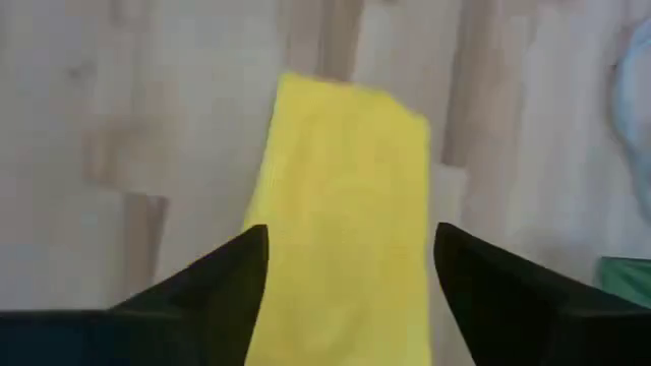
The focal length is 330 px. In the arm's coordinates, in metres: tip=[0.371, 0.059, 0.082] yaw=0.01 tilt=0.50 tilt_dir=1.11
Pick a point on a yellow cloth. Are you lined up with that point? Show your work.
Yellow cloth: at (340, 202)
Going straight down, the gripper lands at: (307, 227)
Gap right in the picture ≈ 0.020 m
Gap up in the picture ≈ 0.015 m
Picture right, in the arm's axes = (cos(yaw), sin(yaw)) = (cos(0.01), sin(0.01)) = (1.000, 0.010)
Picture up, in the arm's axes = (-sin(yaw), cos(yaw)) = (-0.010, 1.000)
Move = gap right × picture right + gap up × picture up = 0.020 × (1.000, 0.010) + 0.015 × (-0.010, 1.000) = (0.020, 0.015) m
New position = tip + move = (0.371, 0.059) + (0.020, 0.015) = (0.391, 0.074) m
Distance to move = √(0.020² + 0.015²) = 0.025 m
Lined up (within 0.02 m)? 0.025 ≥ 0.02, so no
